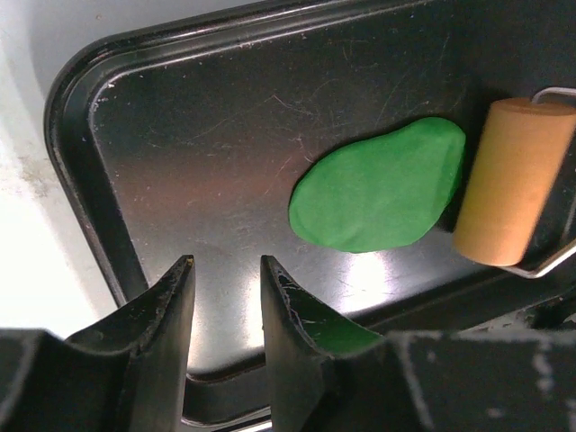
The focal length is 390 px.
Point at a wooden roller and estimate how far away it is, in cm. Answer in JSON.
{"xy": [528, 132], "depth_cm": 19.9}
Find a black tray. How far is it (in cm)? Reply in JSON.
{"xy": [202, 103], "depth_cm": 18.1}
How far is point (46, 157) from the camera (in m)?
0.173
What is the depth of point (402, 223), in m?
0.247
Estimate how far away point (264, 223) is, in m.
0.222
